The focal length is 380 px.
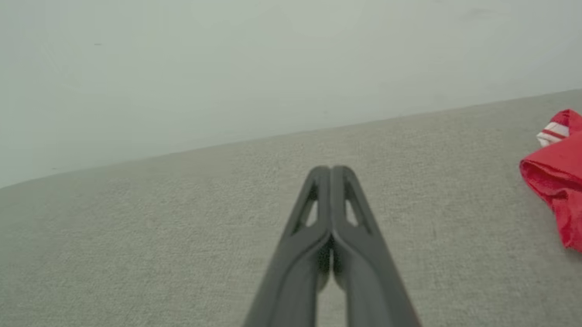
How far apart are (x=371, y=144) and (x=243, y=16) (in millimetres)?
358

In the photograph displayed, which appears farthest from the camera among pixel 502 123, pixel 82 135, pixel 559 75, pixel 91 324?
pixel 82 135

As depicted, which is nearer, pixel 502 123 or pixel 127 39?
pixel 502 123

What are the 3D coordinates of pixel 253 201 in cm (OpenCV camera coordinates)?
(-3.6, 3.6, 36.8)

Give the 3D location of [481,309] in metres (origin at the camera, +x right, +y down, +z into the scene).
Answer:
(0.108, 0.084, 0.206)

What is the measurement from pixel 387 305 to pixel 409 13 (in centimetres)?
59.3

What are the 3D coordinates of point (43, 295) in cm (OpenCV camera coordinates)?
(-21.1, 11.3, 33.9)

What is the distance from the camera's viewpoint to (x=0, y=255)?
42.8 centimetres

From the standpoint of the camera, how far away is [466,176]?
30.9cm

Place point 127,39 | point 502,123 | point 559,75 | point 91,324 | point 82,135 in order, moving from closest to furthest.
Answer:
1. point 91,324
2. point 502,123
3. point 559,75
4. point 127,39
5. point 82,135

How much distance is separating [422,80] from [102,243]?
0.512m

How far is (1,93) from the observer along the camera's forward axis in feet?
2.696

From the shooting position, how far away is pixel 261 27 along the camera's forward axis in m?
0.631

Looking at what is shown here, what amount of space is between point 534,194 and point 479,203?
0.042 metres

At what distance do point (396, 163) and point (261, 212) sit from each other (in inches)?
5.35

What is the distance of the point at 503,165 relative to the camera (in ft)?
1.004

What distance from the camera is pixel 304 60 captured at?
642mm

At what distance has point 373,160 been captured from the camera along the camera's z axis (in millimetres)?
374

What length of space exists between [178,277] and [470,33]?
537mm

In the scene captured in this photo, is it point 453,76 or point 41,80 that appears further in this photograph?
point 41,80

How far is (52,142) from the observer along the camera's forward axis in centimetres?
85.9

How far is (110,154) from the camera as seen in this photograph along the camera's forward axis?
838mm

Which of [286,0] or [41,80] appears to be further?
[41,80]
